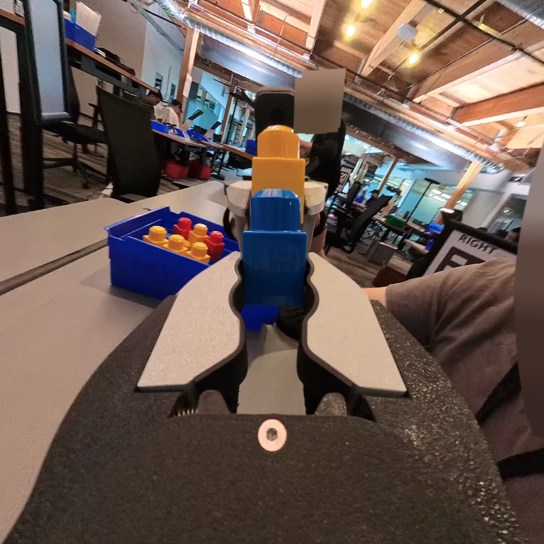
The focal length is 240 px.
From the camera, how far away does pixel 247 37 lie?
14.688ft

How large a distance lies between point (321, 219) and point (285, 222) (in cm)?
13.3

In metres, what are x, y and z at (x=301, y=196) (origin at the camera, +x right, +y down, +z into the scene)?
(0.016, -0.040, 0.124)

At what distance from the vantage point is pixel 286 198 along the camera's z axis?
0.11 metres

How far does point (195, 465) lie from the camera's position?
4.6cm

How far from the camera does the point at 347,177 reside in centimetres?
297.1

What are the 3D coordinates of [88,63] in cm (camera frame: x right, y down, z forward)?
(-132.7, -152.0, 171.9)

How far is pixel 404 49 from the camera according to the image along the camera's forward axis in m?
3.98

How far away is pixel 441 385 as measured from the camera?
63mm

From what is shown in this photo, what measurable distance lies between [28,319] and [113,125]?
1139mm

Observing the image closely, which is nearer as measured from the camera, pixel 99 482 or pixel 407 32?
pixel 99 482

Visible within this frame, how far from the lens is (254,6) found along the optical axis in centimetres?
412.5

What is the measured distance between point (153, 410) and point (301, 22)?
634.4cm

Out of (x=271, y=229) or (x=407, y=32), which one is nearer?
(x=271, y=229)

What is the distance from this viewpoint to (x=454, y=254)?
71.1cm

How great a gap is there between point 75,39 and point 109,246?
2.17 meters

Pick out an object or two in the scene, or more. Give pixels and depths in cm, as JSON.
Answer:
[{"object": "glossy yellow plastic single-stud block", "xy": [278, 168], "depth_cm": 11.6}, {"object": "grey bench", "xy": [55, 323], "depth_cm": 30.2}, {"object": "glossy blue plastic block", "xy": [274, 268], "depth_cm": 11.6}]

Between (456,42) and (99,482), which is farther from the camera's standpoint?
(456,42)
